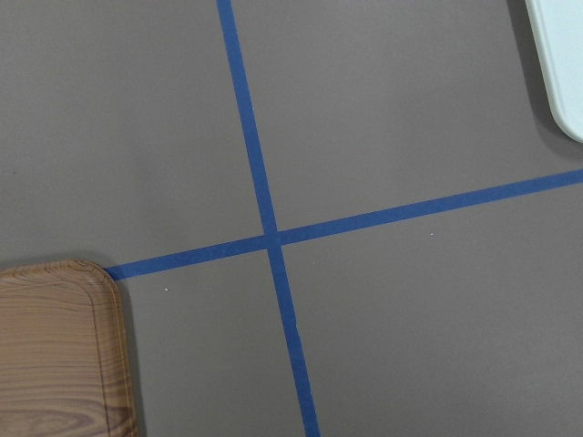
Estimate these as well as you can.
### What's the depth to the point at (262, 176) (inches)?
11.8

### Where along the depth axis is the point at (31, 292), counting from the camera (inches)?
10.9

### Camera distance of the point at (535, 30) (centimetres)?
31.1

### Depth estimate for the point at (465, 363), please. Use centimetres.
30.5

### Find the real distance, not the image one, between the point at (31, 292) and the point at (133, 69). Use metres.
0.166

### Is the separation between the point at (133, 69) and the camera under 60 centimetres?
yes

